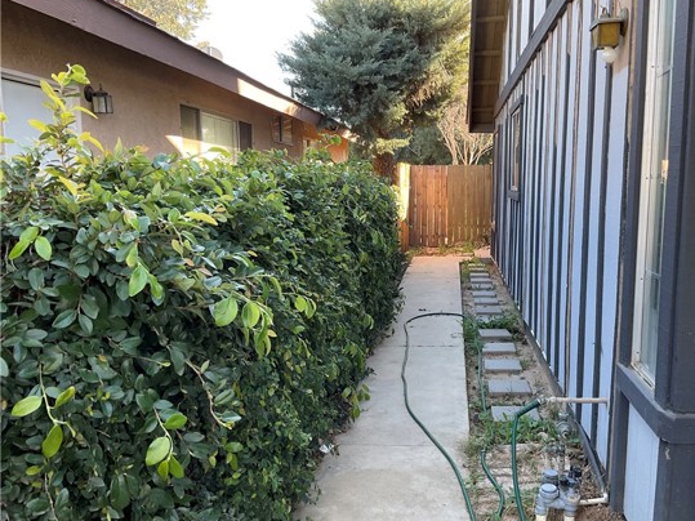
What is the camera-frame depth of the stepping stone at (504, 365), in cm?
569.3
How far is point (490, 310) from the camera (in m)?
8.140
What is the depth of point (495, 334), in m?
6.876
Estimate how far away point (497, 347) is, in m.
6.271
